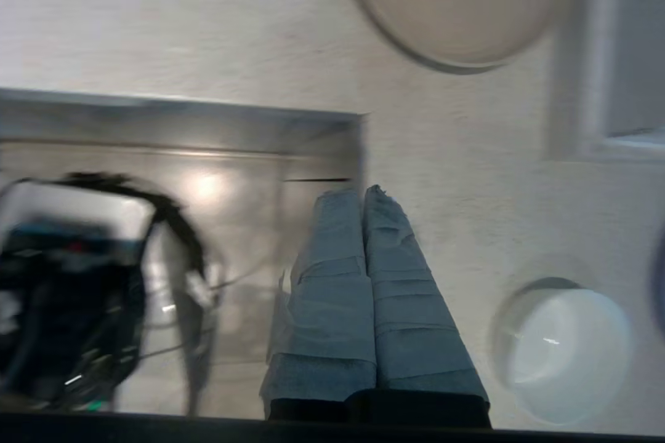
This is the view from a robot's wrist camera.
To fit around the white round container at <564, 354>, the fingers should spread 121 millimeters.
